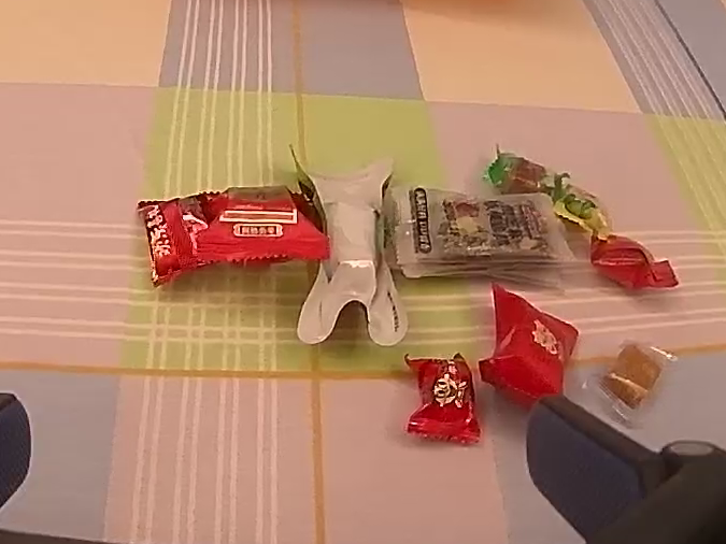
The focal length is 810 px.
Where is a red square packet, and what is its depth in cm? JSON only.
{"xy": [528, 339], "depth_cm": 31.0}
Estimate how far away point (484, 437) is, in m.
0.31
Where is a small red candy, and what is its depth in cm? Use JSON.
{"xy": [443, 400], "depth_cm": 30.1}
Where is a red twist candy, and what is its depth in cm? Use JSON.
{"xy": [632, 262], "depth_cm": 35.9}
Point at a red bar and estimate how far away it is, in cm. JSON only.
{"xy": [231, 233], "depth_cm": 32.1}
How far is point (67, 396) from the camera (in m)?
0.30
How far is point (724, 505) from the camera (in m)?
0.08
